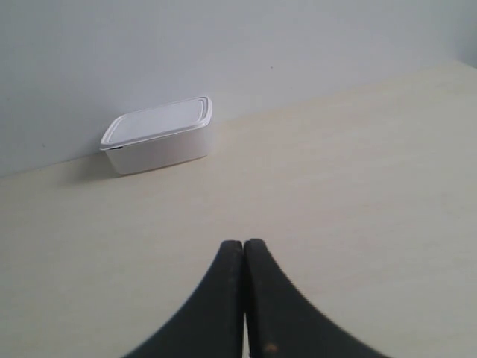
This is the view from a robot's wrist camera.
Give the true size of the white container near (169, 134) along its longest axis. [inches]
7.1 inches
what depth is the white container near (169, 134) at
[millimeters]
577 millimeters
